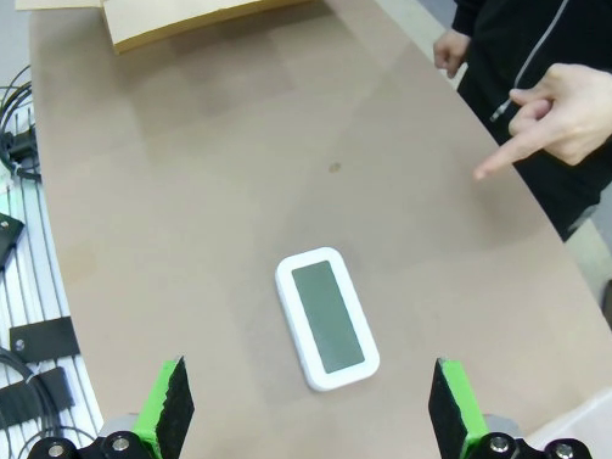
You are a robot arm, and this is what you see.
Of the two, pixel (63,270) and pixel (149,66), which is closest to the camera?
pixel (63,270)
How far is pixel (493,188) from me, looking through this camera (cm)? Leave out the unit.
55.8
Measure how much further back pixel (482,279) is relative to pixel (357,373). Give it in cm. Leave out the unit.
10.2
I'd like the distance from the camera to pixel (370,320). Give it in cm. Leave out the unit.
46.8
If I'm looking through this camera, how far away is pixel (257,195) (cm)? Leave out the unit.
52.4
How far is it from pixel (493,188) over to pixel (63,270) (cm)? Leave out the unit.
55.3
